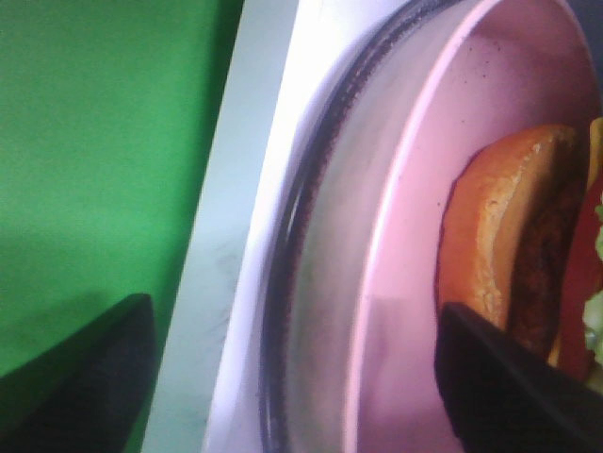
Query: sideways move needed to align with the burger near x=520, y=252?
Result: 7.0 centimetres right
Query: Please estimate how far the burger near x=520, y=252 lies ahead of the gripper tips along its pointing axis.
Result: 3.4 centimetres
